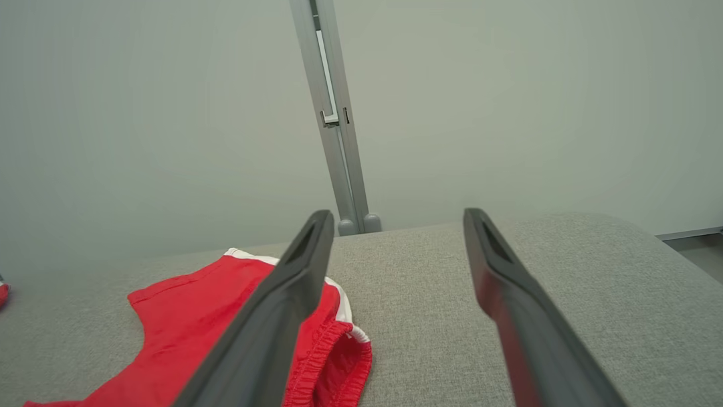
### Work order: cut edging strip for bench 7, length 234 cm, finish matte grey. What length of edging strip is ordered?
234 cm

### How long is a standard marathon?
About 42.2 kilometres

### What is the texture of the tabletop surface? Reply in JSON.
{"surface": "tabletop", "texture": "fine grey speckle"}

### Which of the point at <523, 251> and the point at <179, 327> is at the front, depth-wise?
point at <179, 327>

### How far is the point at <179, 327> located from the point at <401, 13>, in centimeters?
55.1

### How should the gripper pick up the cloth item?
Pinch a raised fold of the fabric gently and lift it slowly so it doesn't snag or slip.

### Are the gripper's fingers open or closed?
The gripper's fingers are open, with a gap between them.

